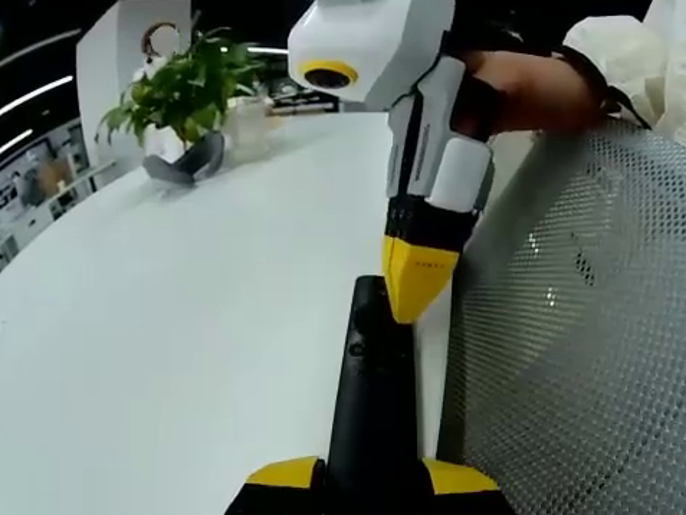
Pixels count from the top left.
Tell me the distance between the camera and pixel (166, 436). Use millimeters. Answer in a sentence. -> It's roughly 127mm from the lens.
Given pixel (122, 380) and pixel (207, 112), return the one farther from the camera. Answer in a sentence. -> Pixel (207, 112) is the farther one.
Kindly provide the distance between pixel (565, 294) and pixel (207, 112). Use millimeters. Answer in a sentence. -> That's roughly 647mm.
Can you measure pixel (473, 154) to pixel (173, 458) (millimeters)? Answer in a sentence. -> It comes to 204mm.
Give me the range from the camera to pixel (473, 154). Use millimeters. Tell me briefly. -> Close to 109mm.
